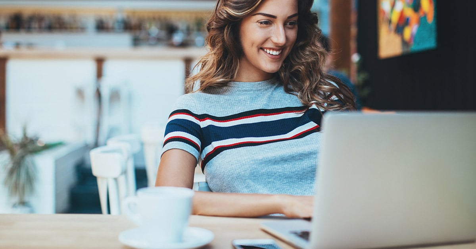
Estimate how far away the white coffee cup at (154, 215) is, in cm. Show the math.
Opposite edges: (123, 208), (191, 208)
Actual size ≈ 9.9 cm
Size in the image = 191 - 123 = 68 px
Focal length ≈ 480 px
Distance from the camera = focal length * actual size / size in the image = 480 * 9.9 / 68 = 69.9 cm
